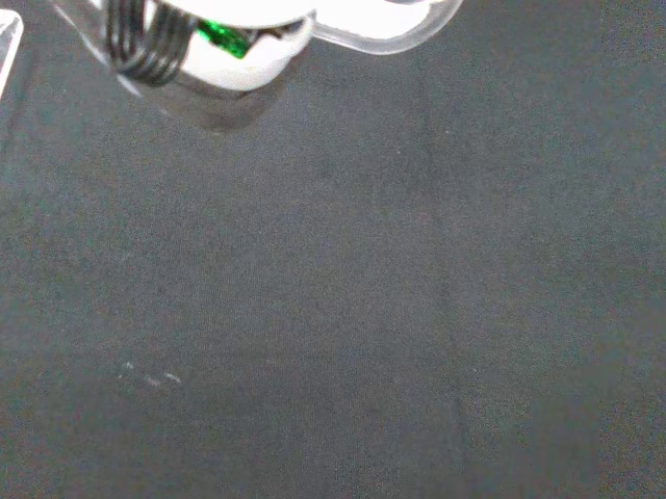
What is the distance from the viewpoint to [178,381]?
0.22 meters

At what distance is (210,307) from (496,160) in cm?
14.4

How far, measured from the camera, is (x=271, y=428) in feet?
0.70

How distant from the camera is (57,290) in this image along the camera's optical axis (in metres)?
0.23

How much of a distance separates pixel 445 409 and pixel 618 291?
93 mm

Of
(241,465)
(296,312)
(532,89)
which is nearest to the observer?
(241,465)

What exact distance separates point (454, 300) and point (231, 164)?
4.21 inches

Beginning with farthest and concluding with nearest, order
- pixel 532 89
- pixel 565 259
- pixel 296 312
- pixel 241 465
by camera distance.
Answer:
1. pixel 532 89
2. pixel 565 259
3. pixel 296 312
4. pixel 241 465

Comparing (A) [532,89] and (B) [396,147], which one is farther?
(A) [532,89]

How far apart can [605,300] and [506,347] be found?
0.164 ft

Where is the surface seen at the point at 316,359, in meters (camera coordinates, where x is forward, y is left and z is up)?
(0.228, 0.007, -0.039)

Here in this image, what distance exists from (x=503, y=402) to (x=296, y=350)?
7.7cm

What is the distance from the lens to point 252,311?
234 mm

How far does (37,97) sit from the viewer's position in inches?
10.54

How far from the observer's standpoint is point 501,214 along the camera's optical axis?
0.895 ft

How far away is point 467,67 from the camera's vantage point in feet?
1.03

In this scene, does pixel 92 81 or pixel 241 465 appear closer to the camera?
pixel 241 465

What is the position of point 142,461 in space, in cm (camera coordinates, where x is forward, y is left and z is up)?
(20.3, 6.1, -6.7)

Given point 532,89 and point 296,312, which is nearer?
point 296,312

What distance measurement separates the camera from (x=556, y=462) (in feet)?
0.73

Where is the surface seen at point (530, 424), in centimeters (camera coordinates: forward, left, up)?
(22.8, -6.9, -6.2)

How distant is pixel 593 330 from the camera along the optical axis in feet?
0.82

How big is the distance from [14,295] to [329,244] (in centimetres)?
11.5
